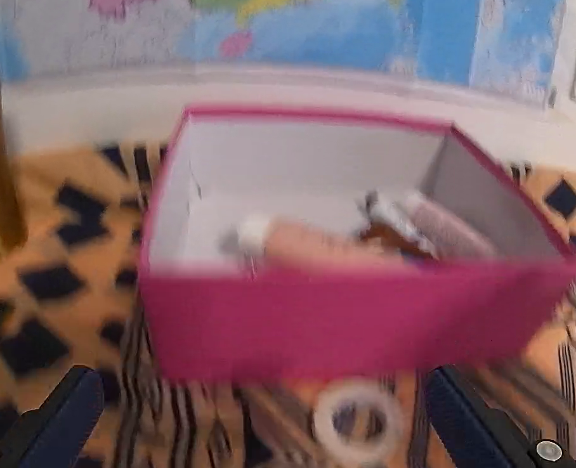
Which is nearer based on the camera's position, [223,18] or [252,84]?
[223,18]

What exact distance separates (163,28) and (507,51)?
1.319ft

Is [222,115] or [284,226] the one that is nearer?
[284,226]

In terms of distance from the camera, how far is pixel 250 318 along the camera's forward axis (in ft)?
0.673

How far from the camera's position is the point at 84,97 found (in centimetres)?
39.0

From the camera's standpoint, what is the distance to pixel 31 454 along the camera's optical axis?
5.8 centimetres

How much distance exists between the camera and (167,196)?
10.71 inches

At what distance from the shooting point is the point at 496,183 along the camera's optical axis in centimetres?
33.1

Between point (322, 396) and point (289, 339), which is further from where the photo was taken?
point (322, 396)

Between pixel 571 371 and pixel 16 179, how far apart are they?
0.628 m

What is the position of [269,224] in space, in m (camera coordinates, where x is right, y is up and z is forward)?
(-0.015, 0.007, 0.304)

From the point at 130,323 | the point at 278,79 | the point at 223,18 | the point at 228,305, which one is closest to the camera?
the point at 228,305

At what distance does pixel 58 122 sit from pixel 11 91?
8.0cm

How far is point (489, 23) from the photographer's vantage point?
1.214ft

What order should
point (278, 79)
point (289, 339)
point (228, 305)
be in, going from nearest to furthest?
point (228, 305) → point (289, 339) → point (278, 79)

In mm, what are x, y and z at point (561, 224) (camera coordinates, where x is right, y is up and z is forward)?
(396, 20, 466)

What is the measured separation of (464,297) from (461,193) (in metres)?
0.210

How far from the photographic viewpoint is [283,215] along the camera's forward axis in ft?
1.343

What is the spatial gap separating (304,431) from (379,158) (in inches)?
11.82

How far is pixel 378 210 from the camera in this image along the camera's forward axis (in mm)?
399

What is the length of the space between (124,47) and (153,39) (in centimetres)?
3.4

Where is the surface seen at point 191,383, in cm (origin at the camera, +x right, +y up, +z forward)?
(-6.4, -10.1, 24.3)

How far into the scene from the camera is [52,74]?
0.367m
